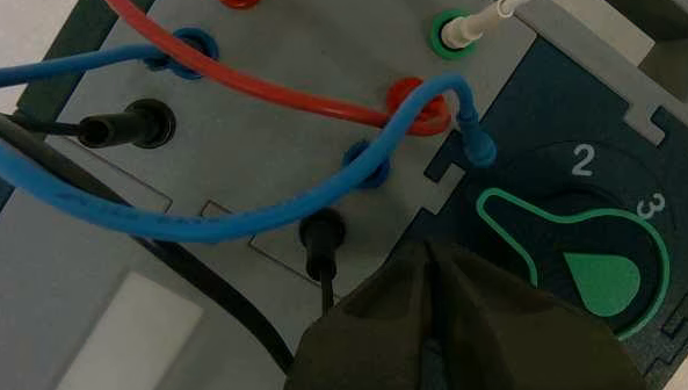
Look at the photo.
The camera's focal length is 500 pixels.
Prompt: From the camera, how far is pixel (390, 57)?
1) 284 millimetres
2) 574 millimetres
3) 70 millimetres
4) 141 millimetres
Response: 4

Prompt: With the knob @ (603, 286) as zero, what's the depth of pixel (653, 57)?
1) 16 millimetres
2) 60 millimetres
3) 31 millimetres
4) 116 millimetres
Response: 3

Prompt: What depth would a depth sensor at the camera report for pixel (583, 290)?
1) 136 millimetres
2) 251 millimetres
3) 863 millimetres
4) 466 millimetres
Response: 1

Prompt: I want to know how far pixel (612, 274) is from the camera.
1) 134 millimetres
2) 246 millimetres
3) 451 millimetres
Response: 1

